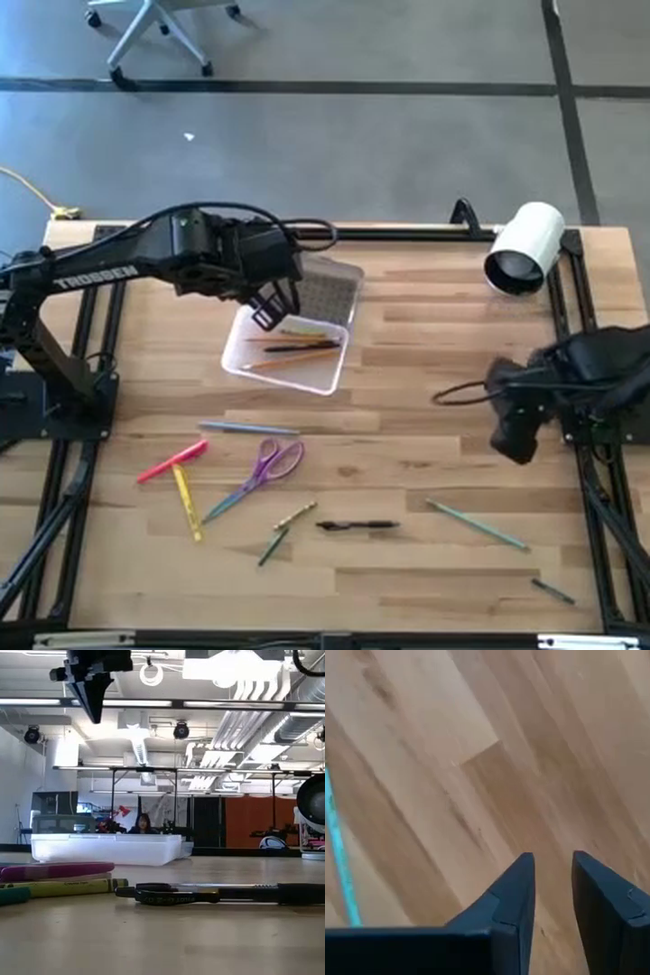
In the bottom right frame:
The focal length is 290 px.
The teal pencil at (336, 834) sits 186 mm from the gripper's fingertips.
